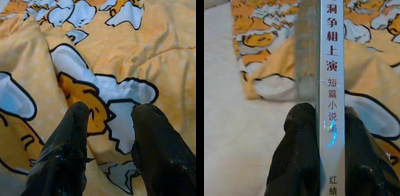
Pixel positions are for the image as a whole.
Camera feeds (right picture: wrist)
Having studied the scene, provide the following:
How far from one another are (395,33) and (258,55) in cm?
37.9

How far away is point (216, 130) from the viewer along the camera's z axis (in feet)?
1.214

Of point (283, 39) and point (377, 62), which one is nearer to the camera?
point (377, 62)

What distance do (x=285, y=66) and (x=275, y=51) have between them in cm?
5.7

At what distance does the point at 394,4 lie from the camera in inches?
25.92

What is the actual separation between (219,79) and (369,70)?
37.2 centimetres

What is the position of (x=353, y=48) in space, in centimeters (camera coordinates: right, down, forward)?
(9.7, -9.2, 35.3)

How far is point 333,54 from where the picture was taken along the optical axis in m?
0.075

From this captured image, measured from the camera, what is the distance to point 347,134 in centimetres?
7.0

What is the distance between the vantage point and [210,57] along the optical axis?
1.981 feet

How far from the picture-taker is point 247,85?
427 mm

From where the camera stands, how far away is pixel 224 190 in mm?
303

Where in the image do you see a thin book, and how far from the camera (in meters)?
(330, 58), 0.075 meters

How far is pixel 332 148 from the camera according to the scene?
6.7cm

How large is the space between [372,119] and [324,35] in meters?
0.253

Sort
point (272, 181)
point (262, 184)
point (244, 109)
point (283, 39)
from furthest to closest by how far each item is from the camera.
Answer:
point (283, 39) > point (244, 109) > point (262, 184) > point (272, 181)

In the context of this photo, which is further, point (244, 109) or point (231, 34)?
point (231, 34)

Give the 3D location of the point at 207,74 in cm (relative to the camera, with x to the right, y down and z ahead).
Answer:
(-25.8, -6.4, 52.7)
